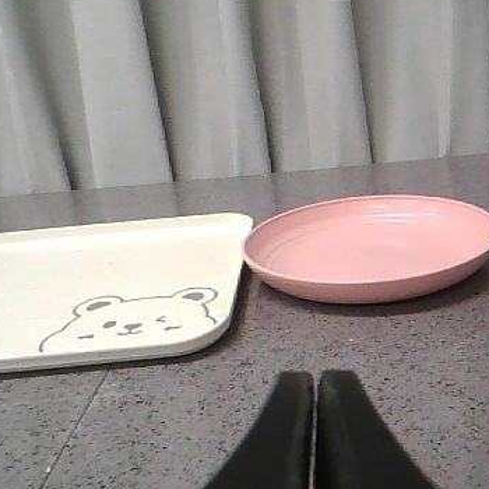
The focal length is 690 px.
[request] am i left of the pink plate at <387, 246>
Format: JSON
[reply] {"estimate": true}
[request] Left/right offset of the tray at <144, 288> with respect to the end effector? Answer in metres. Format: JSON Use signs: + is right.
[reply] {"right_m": -0.127}
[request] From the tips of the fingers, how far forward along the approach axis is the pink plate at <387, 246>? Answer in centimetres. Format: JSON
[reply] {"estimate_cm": 42.6}
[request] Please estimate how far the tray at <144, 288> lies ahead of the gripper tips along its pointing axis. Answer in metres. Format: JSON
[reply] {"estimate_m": 0.386}
